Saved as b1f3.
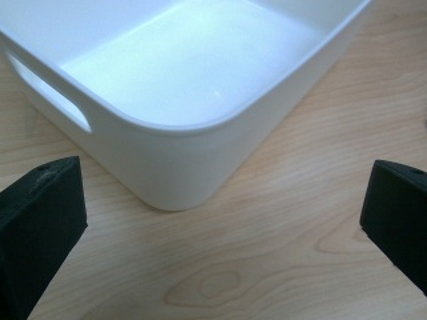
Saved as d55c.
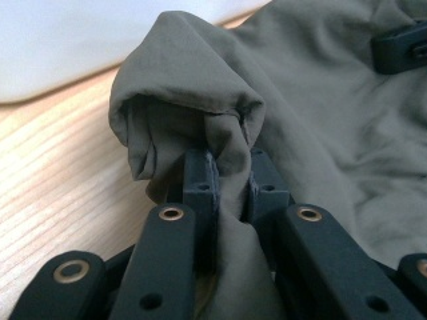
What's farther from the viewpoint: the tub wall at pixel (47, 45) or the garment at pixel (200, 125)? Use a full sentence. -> Comparing the garment at pixel (200, 125) and the tub wall at pixel (47, 45), the more distant object is the tub wall.
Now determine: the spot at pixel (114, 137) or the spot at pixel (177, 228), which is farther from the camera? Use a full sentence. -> Of the two, the spot at pixel (114, 137) and the spot at pixel (177, 228), the farther is the spot at pixel (114, 137).
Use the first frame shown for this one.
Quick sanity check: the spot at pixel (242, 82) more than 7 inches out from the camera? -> yep
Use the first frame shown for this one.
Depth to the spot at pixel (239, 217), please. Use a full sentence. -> The depth at the spot at pixel (239, 217) is 7.5 inches.
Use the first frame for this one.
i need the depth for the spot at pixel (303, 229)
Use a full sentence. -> The estimated depth of the spot at pixel (303, 229) from the camera is 7.5 inches.
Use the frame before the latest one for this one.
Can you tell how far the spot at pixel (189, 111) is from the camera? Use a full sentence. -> The camera sees the spot at pixel (189, 111) at a depth of 9.2 inches.
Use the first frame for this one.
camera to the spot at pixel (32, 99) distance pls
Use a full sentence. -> The spot at pixel (32, 99) is at a depth of 7.7 inches.
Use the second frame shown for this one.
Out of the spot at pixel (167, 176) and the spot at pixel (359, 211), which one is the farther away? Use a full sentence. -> In terms of distance to the camera, between the spot at pixel (167, 176) and the spot at pixel (359, 211) the larger belongs to the spot at pixel (359, 211).
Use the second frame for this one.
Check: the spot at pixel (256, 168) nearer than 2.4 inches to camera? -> nope
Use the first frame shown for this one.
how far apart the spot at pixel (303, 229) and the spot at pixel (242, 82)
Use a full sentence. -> The actual distance between the spot at pixel (303, 229) and the spot at pixel (242, 82) is close to 5.4 inches.
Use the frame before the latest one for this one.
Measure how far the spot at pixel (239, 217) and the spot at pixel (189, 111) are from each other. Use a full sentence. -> Between the spot at pixel (239, 217) and the spot at pixel (189, 111), the distance is 3.8 inches.
